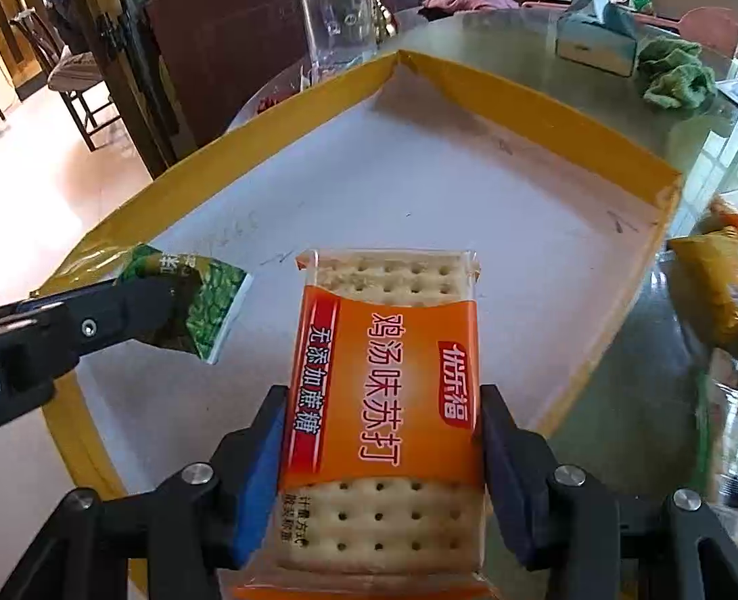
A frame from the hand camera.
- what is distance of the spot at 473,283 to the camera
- 13.4 cm
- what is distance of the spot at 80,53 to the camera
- 147.5 cm
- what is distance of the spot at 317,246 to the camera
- 22.6 cm
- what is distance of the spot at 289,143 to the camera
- 26.9 cm
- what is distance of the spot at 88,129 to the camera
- 198.9 cm
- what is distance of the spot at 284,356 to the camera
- 19.0 cm
